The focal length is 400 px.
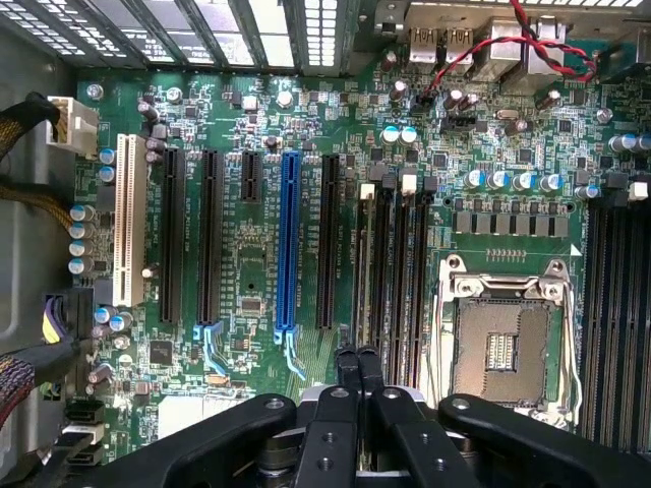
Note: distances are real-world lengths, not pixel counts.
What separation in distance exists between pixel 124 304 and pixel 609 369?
0.256m

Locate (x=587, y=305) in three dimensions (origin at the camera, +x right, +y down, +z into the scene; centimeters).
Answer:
(14.2, 3.1, 21.4)

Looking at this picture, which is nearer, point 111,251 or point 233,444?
point 233,444

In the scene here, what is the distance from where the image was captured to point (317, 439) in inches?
3.29

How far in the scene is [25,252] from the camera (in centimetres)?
18.8

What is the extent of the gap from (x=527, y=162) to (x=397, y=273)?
92mm

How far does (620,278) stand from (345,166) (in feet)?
0.522

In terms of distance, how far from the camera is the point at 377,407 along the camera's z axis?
10.7 cm

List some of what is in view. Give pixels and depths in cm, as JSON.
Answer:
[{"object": "ram", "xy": [363, 276], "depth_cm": 21.1}, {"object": "empty processor socket", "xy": [505, 345], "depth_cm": 21.3}]

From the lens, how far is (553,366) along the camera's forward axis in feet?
0.703

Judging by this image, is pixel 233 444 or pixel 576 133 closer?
pixel 233 444

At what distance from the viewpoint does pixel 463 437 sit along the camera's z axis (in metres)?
0.097

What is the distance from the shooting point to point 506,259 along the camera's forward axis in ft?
0.698

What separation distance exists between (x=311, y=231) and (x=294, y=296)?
0.116 ft

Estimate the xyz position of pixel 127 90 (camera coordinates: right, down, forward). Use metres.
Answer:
(-0.104, -0.083, 0.209)

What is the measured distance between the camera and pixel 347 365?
0.458 feet

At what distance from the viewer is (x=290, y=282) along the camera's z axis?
20.3cm
